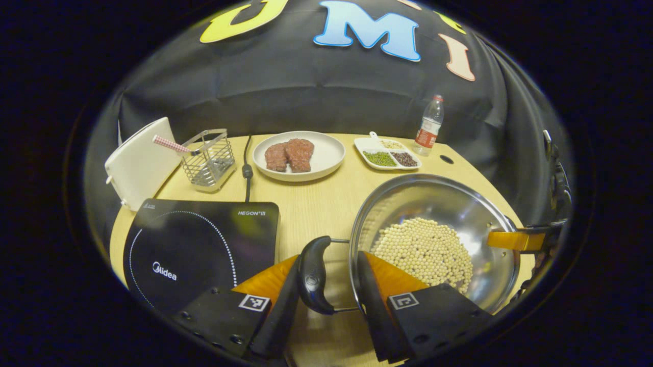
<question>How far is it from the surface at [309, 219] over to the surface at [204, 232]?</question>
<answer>about 16.1 centimeters</answer>
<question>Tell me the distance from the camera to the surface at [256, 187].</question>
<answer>about 30.7 centimeters</answer>
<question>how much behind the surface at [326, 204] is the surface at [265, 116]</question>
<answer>about 19.2 centimeters</answer>
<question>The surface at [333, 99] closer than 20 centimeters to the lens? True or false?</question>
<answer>false</answer>
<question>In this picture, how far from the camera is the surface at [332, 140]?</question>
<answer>about 43.6 centimeters</answer>
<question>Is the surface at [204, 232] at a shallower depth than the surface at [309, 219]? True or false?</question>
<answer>true</answer>
